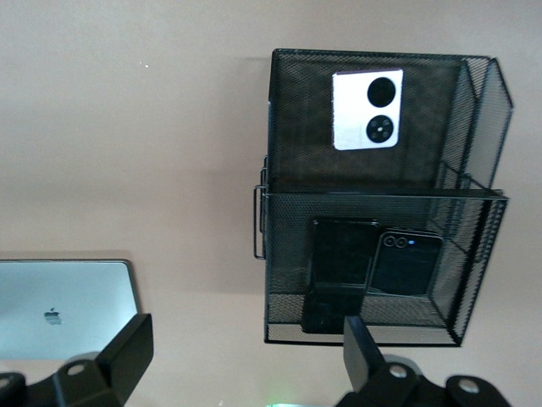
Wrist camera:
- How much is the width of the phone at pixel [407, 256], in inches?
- 2.9 in
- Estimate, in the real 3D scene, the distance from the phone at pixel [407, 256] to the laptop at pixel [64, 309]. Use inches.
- 22.4 in
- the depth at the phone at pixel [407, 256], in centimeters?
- 36.8 cm
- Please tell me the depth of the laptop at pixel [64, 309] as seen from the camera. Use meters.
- 0.571 m
